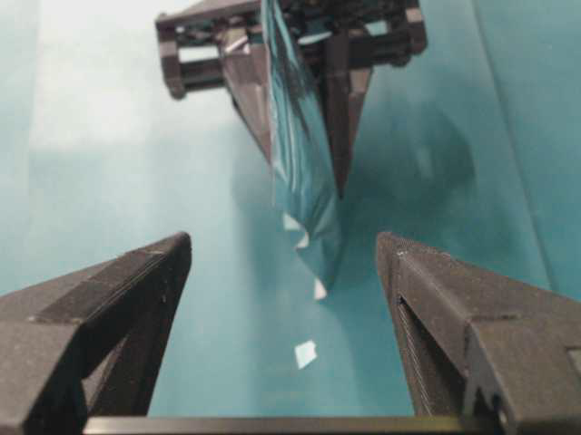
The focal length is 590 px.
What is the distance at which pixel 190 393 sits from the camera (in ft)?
0.941

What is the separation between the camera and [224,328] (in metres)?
0.296

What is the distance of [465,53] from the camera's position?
344mm

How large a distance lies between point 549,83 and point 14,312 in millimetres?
321

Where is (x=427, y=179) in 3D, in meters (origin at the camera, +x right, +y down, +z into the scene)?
(0.075, -0.025, 0.317)

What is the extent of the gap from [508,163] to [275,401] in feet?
0.572

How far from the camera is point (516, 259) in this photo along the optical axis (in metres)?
0.298

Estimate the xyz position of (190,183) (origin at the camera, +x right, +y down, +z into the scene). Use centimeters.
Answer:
(-5.3, -2.3, 32.3)

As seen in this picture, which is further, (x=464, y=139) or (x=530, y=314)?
(x=464, y=139)

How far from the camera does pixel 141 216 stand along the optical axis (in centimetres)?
31.9

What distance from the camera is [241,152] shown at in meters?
0.327

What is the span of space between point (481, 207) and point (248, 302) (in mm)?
131

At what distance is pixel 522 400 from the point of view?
7.1 cm

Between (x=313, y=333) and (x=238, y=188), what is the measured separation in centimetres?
8.8

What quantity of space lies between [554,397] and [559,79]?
1.004ft

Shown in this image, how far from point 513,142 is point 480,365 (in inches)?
10.41

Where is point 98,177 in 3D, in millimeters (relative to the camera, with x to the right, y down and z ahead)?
(-105, -27, 329)

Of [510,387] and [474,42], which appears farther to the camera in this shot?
[474,42]

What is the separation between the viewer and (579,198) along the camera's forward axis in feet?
1.003

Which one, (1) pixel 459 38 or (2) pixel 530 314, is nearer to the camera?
(2) pixel 530 314

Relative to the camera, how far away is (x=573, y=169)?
31.1 centimetres
